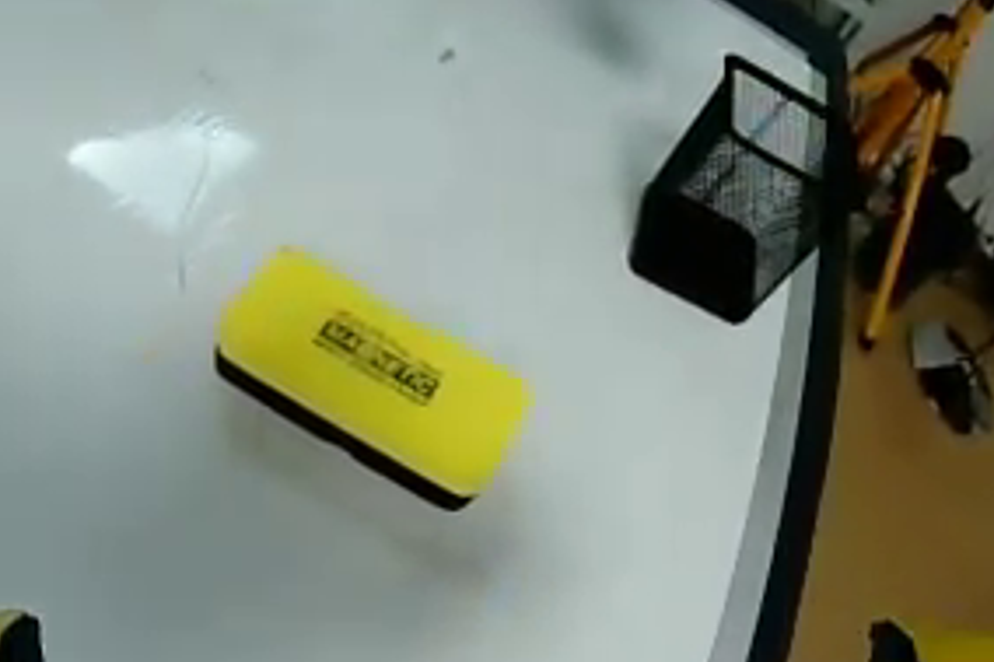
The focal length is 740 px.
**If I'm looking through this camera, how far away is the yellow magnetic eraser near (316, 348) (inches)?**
10.0 inches

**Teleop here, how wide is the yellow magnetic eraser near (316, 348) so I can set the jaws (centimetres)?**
5.3 centimetres

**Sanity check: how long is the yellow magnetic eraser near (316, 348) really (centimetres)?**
10.8 centimetres

